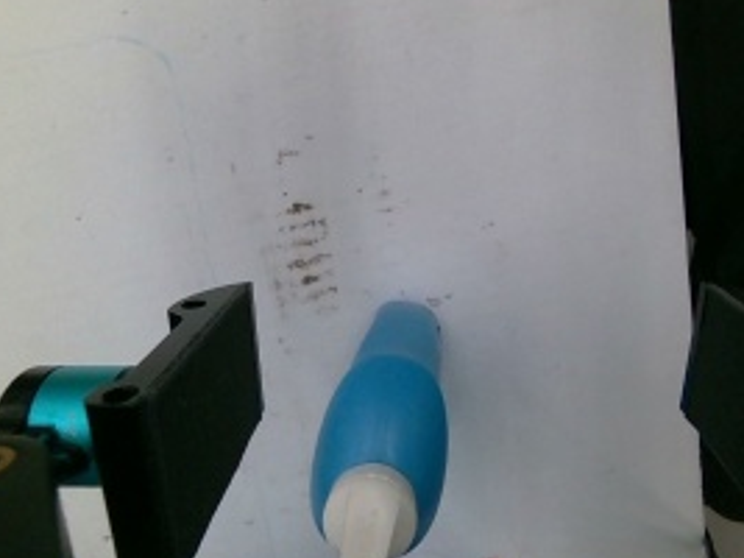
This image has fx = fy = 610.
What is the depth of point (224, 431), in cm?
9.1
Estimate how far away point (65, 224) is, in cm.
38.4
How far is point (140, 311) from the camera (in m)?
0.39
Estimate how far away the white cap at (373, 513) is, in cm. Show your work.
Physical size ~ 3.2 cm
Endpoints: (339, 548), (406, 481)
Size in pixels = sqrt((406 - 339)**2 + (548 - 481)**2) = 95 px
Depth = focal length * physical size / size in pixels = 610 * 3.2 / 95 = 20.5 cm
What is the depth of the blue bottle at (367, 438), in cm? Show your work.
Physical size ~ 5.0 cm
Endpoints: (321, 432), (448, 450)
Size in pixels = sqrt((448 - 321)**2 + (450 - 432)**2) = 128 px
Depth = focal length * physical size / size in pixels = 610 * 5.0 / 128 = 23.8 cm
